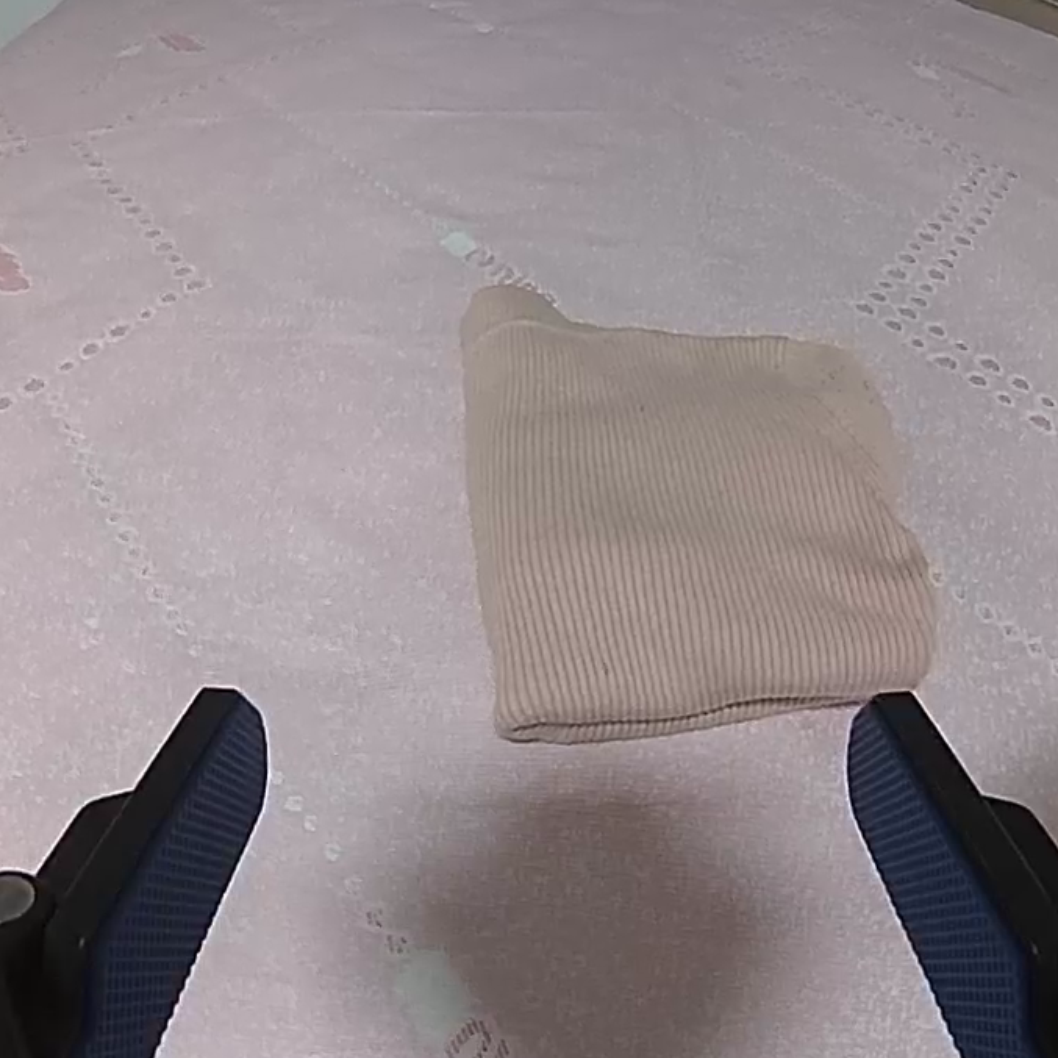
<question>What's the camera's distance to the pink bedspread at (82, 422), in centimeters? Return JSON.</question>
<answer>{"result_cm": 54.7}</answer>
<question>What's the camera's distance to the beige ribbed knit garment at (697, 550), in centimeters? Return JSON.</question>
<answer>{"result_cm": 45.6}</answer>
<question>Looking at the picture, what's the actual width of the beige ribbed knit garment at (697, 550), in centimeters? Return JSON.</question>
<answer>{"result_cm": 23.3}</answer>
